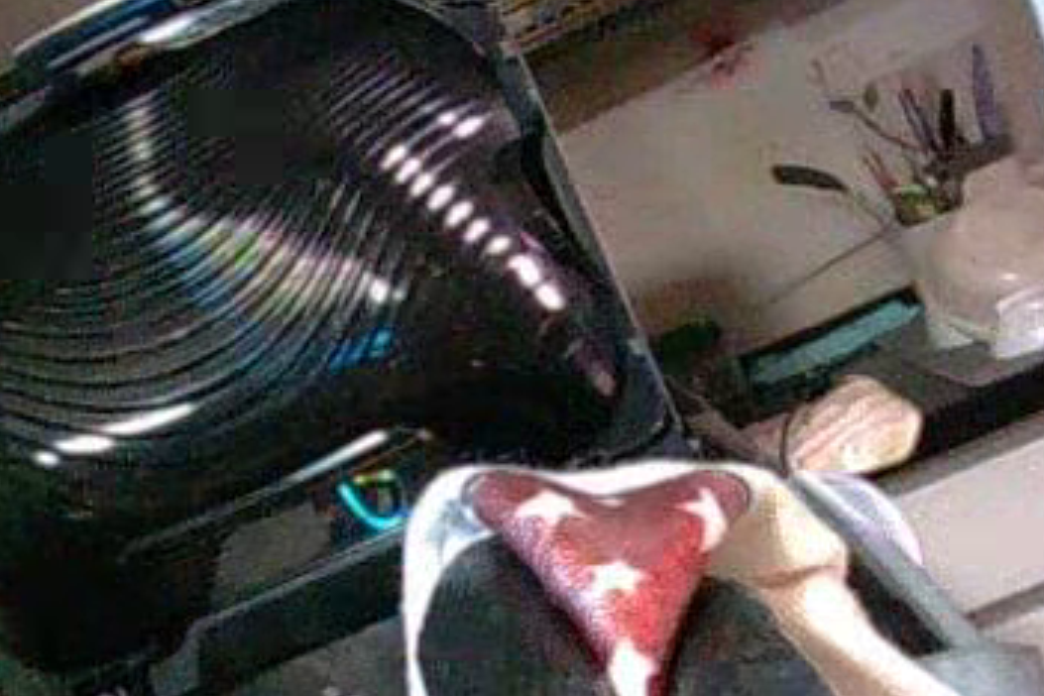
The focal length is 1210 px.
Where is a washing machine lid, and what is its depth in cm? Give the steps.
Location: (245, 263)
Opposite edges: (98, 8), (361, 620)
Size in pixels = sqrt((361 - 98)**2 + (620 - 8)**2) = 666 px
Real size ~ 39.6 cm
Depth = focal length * real size / size in pixels = 1210 * 39.6 / 666 = 71.9 cm
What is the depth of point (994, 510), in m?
0.83
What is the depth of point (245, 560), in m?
0.76
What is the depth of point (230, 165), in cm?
70.6
